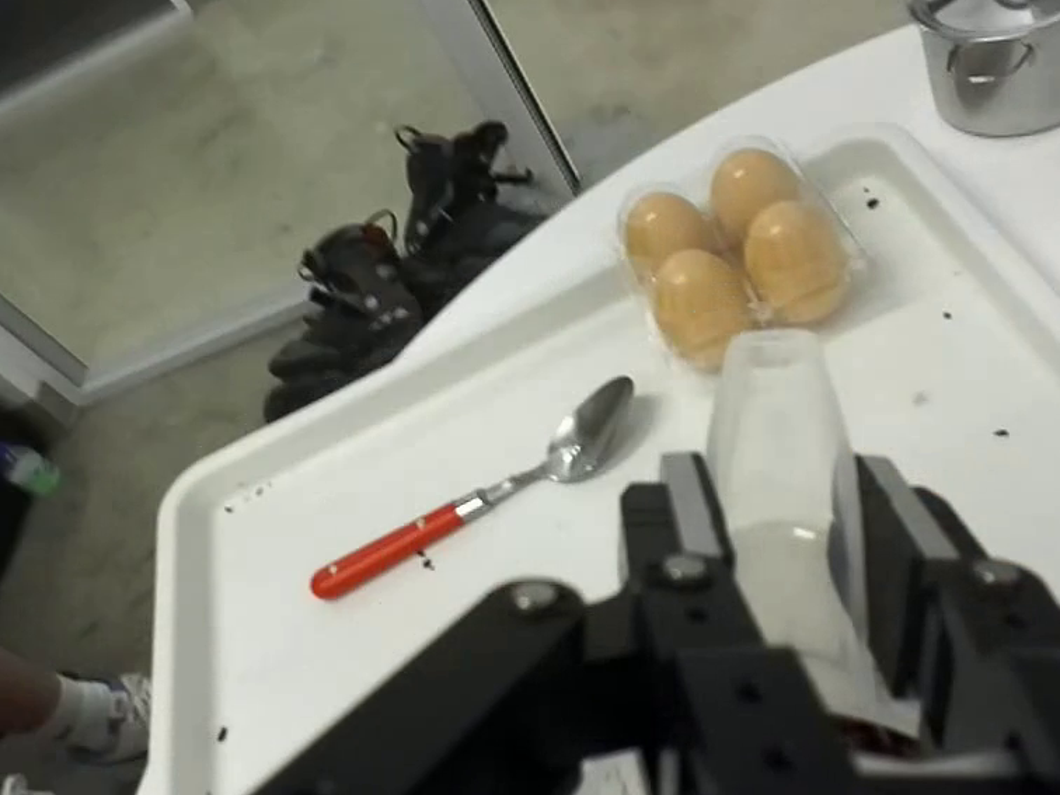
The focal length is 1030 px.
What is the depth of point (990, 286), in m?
0.462
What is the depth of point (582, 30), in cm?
228.5
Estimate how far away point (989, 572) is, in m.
0.129
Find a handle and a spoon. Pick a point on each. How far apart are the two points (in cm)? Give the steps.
Handle: at (393, 548), depth ≈ 50.8 cm
Spoon: at (574, 460), depth ≈ 49.9 cm
Gap in the image plane ≈ 10.0 cm
Depth gap = 50.8 − 49.9 = 0.9 cm
Distance = √(gap in the image plane² + depth gap²) = √(10.0² + 0.9²) = 10.0 cm
